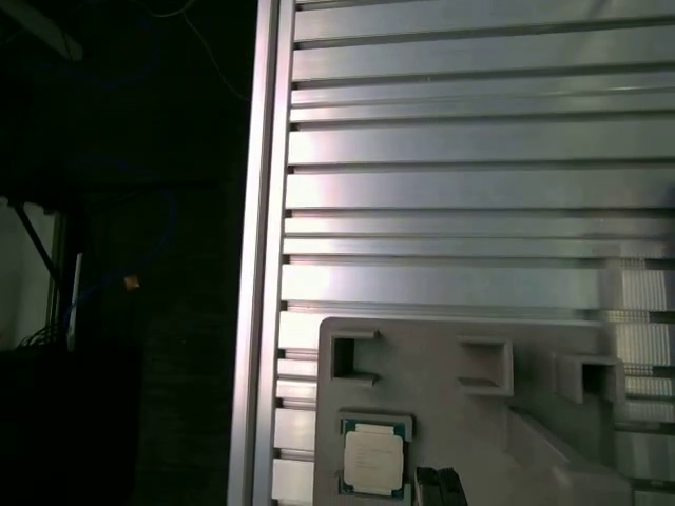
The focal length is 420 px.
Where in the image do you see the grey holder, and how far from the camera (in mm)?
(422, 385), 323 mm

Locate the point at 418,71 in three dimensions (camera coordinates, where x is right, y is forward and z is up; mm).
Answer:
(67, 349, 157)

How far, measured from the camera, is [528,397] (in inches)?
12.43

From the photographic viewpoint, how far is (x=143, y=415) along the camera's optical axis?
1.204m

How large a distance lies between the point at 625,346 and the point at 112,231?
1.323 meters

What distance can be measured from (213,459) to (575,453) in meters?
1.179

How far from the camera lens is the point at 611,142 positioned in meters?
0.329

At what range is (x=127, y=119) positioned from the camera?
50.58 inches

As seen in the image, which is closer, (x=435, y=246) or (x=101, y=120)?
(x=435, y=246)

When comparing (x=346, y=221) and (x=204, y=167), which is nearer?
(x=346, y=221)

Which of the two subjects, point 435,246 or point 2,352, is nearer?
point 435,246

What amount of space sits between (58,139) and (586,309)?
1.510 meters

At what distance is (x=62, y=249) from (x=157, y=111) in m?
0.516

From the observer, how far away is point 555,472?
183 millimetres

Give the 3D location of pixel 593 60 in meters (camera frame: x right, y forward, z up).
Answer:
(0.208, 0.336, 0.161)

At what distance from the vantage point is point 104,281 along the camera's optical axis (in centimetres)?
125.6

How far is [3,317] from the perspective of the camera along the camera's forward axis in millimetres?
1092

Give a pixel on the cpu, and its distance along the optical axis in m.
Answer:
(374, 460), 0.315 m

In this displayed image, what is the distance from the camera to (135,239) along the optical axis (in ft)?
4.121
